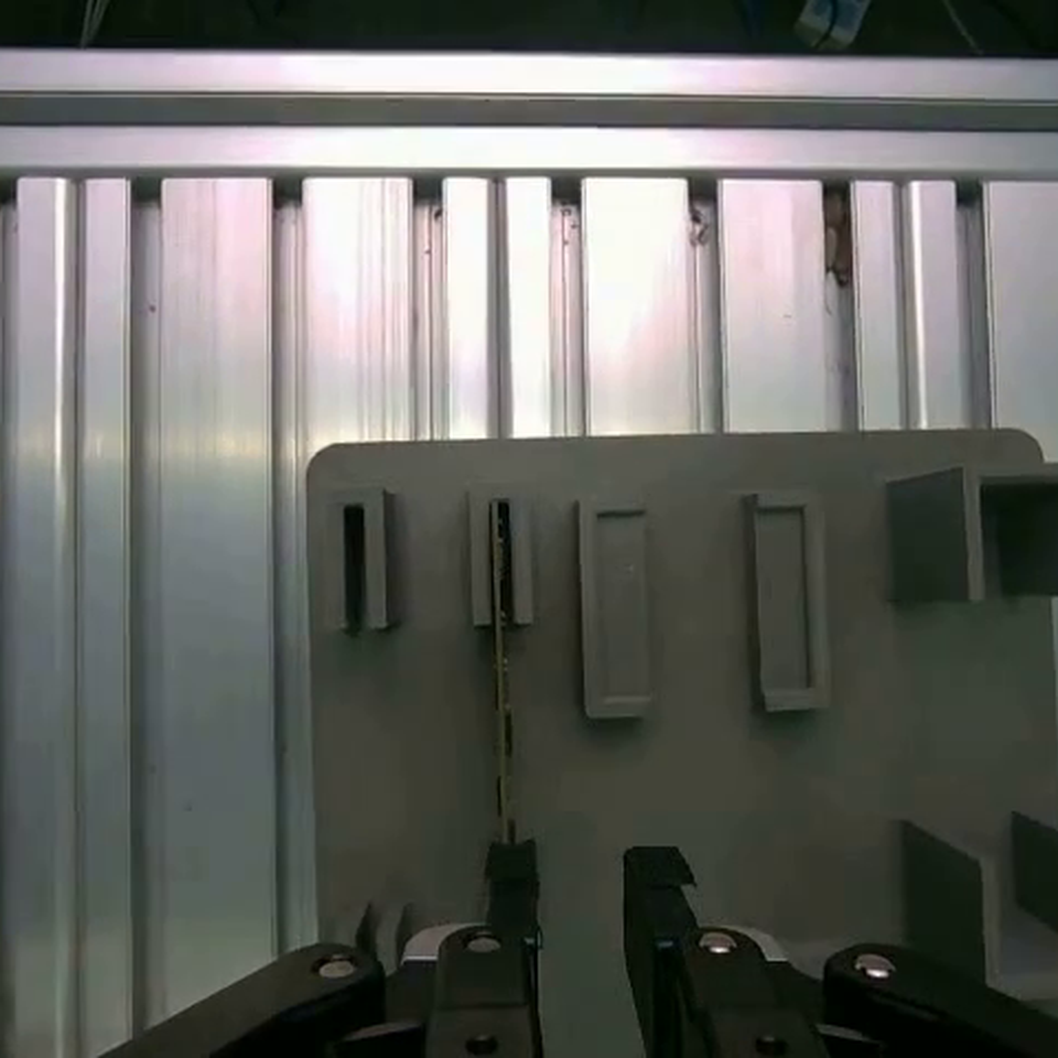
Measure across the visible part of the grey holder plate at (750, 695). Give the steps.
Actual size ≈ 20.4 cm
Opposite edges: (317, 754), (1055, 731)
Size in the image = √((1055 - 317)² + (754 - 731)²) = 738 px
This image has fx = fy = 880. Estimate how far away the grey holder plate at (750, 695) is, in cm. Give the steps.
Depth = focal length · actual size / size in the image = 880 · 20.4 / 738 = 24.3 cm
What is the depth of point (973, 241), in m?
0.258
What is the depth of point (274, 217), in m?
0.251
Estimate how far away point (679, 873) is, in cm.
14.1
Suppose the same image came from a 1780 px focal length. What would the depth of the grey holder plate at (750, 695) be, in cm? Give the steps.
Depth = focal length · actual size / size in the image = 1780 · 20.4 / 738 = 49.2 cm
